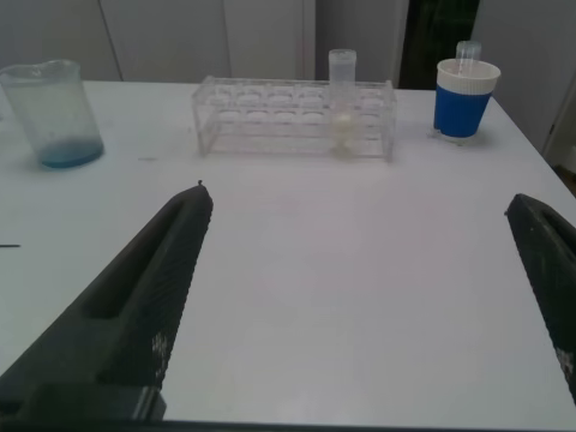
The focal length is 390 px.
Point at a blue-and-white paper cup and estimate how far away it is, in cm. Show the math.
Position in the image: (465, 90)
Edges: (436, 99), (486, 102)
Size in the image = √((486 − 436)² + (102 − 99)²) = 50 px
True size ≈ 6.2 cm
Depth = focal length × true size ÷ size in the image = 390 × 6.2 ÷ 50 = 48.4 cm
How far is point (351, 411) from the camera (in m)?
0.25
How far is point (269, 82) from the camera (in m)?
0.51
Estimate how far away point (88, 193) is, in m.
0.42
